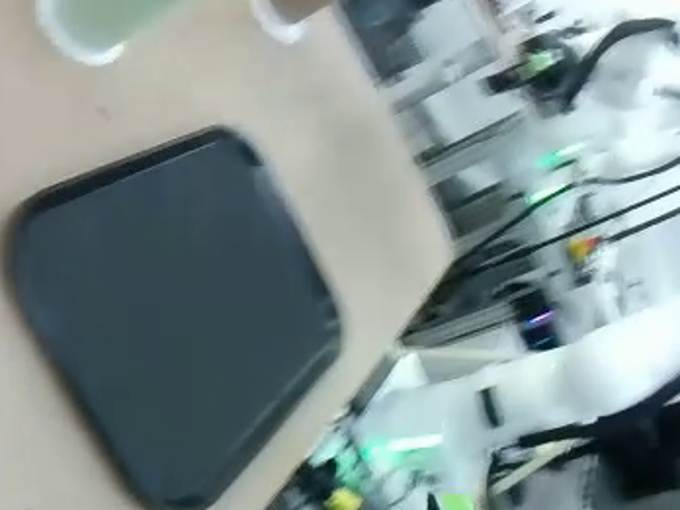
### As seen in the photo, which lies farther from the camera: the surface at [487, 255] or the surface at [624, 450]? Use a full sentence.
Between the surface at [487, 255] and the surface at [624, 450], the greater distance from the camera belongs to the surface at [624, 450].

### How far from the surface at [346, 108] is the surface at [624, 450]? No need to be exact. Use a full sentence.
In the real scene, the surface at [624, 450] and the surface at [346, 108] are separated by 252 cm, point to point.

### What's the length of the vector from the surface at [669, 350] to the surface at [487, 255]? No need to be exact. Use a full sentence.
The distance of the surface at [669, 350] from the surface at [487, 255] is about 164 cm.

### What's the camera's distance to the surface at [333, 145]? No need to be exact. Use a full sentence.
Along the camera's viewing axis, the surface at [333, 145] is 89 cm out.

### How far off is the surface at [639, 456] from whoever took this picture? No need to be exact. Use a full sentence.
Measured from the camera, the surface at [639, 456] is 284 cm away.

### depth check: the surface at [575, 8] vs the surface at [346, 108], which is farther
Use a full sentence.
Of the surface at [575, 8] and the surface at [346, 108], the more remote from the camera is the surface at [575, 8].

### Distance of the surface at [669, 350] from the lens? No need to be exact. Use a full sentence.
The z-distance from the camera to the surface at [669, 350] is 80 cm.

